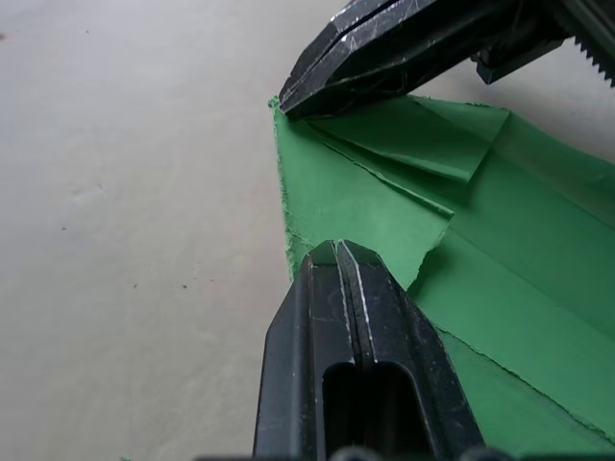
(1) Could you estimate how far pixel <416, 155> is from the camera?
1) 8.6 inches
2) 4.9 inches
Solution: 2) 4.9 inches
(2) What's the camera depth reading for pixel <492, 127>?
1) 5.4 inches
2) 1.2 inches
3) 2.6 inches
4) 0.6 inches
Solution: 1) 5.4 inches
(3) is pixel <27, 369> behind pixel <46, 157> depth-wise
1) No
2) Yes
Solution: 1) No
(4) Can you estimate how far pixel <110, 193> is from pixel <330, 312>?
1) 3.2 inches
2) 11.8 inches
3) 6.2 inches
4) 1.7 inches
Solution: 1) 3.2 inches
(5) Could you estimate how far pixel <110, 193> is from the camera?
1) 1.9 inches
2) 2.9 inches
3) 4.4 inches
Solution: 3) 4.4 inches
